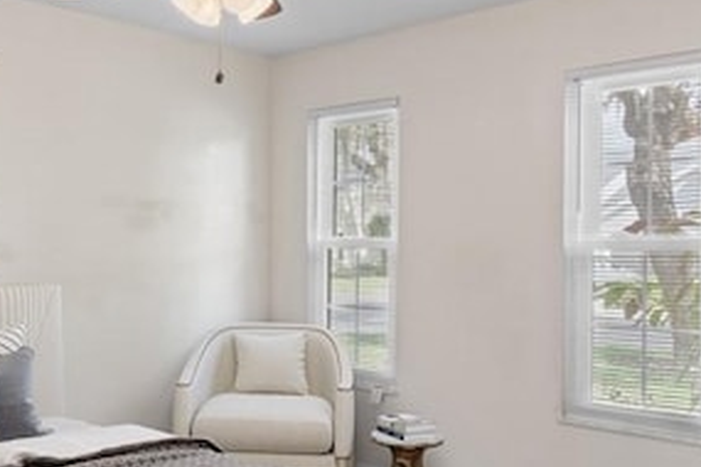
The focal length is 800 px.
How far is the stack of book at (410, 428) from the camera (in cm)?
428.5
